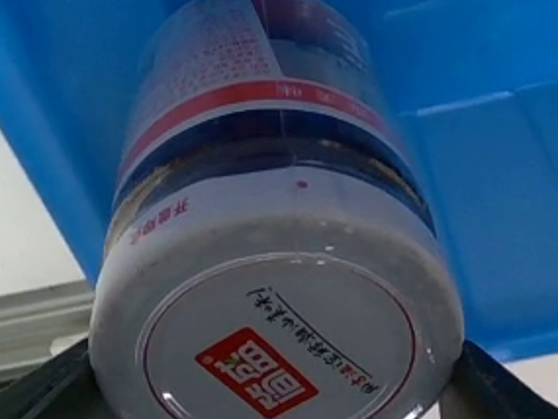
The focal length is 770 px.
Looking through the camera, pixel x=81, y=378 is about twelve centimetres away.
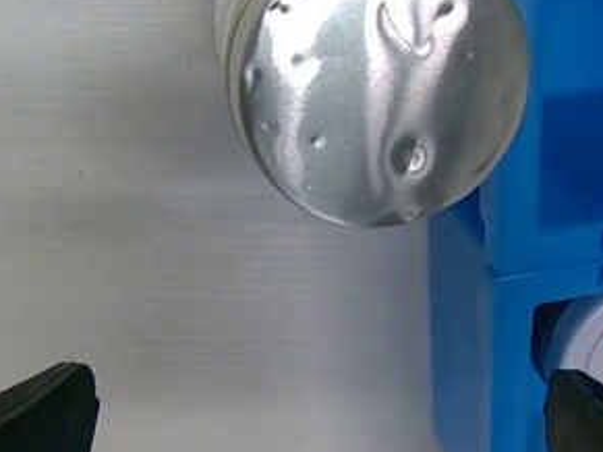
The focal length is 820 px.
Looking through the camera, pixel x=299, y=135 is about sixteen centimetres away.
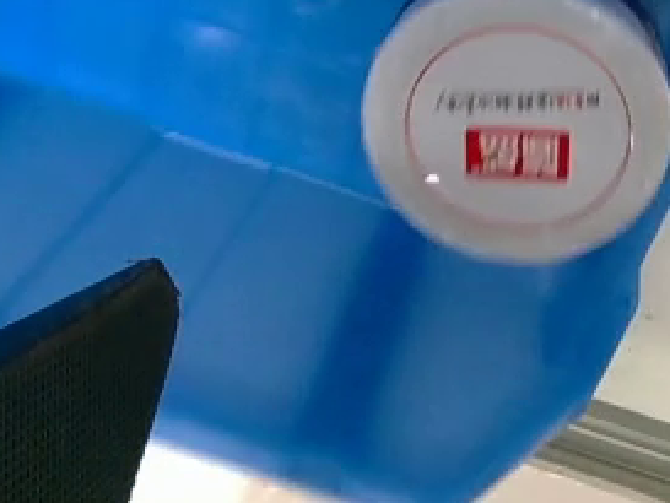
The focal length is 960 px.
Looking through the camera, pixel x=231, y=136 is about thirty-one centimetres away.
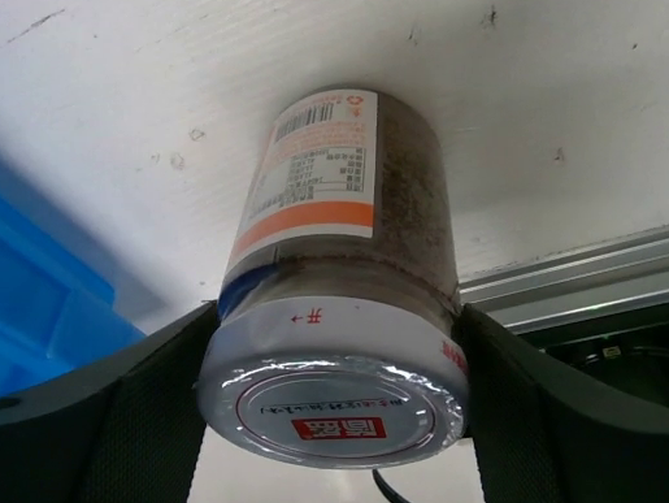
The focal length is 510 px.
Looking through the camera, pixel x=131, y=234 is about twenty-one centimetres away.
